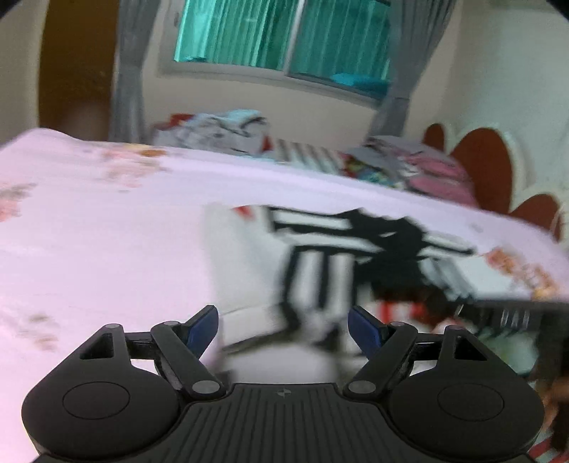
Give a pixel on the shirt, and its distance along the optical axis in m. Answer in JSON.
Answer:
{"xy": [320, 270], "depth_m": 0.287}

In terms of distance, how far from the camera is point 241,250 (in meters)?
0.279

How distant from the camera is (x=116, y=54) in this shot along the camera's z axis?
1154 millimetres

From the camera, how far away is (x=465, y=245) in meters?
0.421

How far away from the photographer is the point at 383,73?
1598 millimetres

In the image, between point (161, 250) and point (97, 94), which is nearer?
point (161, 250)

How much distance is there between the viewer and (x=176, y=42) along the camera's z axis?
4.136 ft

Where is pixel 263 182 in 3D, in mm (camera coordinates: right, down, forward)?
(-37, -108, 438)

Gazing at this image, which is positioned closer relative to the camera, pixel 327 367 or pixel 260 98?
pixel 327 367

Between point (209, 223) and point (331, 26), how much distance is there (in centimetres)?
188.6

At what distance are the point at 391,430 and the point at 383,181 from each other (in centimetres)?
121.7

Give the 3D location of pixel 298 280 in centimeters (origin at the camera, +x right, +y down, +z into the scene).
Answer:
(1.3, 3.4, 26.7)

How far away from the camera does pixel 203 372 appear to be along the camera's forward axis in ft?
0.221

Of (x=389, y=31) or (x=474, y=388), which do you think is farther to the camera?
(x=389, y=31)

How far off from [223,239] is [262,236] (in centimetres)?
4.6

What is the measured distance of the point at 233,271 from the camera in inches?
10.06

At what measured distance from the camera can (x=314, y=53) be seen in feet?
4.912

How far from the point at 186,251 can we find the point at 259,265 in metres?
0.078
